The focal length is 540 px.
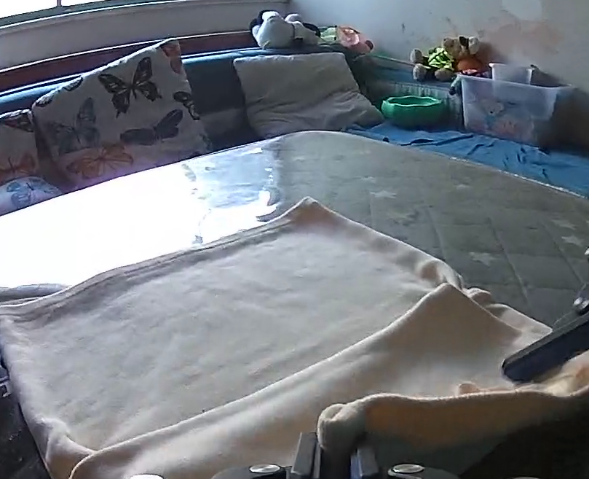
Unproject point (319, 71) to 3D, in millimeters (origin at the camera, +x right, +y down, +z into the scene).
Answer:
(104, -771, 2386)

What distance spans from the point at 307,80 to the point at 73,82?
1028 mm

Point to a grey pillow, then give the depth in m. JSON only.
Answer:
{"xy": [303, 93], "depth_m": 2.344}

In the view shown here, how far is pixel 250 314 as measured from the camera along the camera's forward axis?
1.090 ft

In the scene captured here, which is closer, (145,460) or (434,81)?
(145,460)

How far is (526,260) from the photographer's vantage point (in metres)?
0.397

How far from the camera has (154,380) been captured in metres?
0.275

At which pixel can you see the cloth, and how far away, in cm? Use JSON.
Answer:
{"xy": [223, 326], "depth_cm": 31.9}

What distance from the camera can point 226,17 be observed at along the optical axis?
9.728 feet

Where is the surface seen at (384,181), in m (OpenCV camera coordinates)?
(0.099, -0.066, 0.593)

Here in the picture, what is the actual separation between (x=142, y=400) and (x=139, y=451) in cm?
5.8

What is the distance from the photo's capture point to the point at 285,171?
2.084 ft

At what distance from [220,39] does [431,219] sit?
2.513 meters

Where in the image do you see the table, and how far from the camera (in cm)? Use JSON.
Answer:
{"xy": [477, 210], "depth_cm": 50.0}

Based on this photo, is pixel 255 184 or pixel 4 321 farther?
pixel 255 184

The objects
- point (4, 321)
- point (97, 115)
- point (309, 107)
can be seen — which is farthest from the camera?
point (309, 107)

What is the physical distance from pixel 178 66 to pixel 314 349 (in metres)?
1.933

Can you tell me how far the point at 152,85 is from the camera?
1.943 metres

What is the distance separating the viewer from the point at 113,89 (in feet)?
6.073

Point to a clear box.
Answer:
[514,104]

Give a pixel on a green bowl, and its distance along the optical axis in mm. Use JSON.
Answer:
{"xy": [412, 109], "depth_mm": 2213}

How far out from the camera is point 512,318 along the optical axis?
0.947ft
